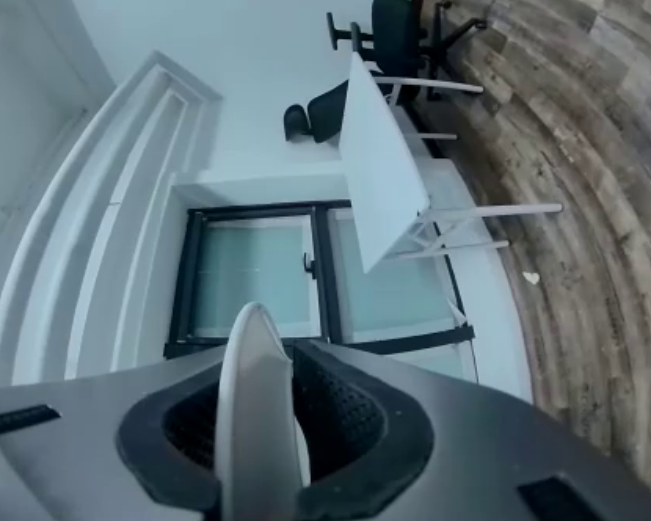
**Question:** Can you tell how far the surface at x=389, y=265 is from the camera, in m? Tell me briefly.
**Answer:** 1.53m or so.

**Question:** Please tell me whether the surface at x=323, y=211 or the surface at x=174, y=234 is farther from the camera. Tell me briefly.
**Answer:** Looks like the surface at x=323, y=211.

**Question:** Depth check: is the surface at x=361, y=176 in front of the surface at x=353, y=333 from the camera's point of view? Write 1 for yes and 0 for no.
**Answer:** 1

